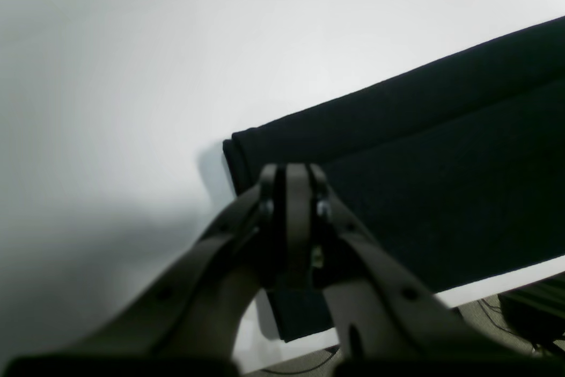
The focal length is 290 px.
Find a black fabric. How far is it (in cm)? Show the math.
Position in the image: (469, 153)
Opposite edges: (420, 67), (493, 275)
Span in the image = sqrt((493 - 420)^2 + (275 - 67)^2) = 220 px
Physical span: about 16.6 cm
Depth = focal length * physical span / span in the image = 290 * 16.6 / 220 = 21.9 cm
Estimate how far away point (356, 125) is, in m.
0.224
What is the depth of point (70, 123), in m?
0.239
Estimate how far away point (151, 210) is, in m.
0.231
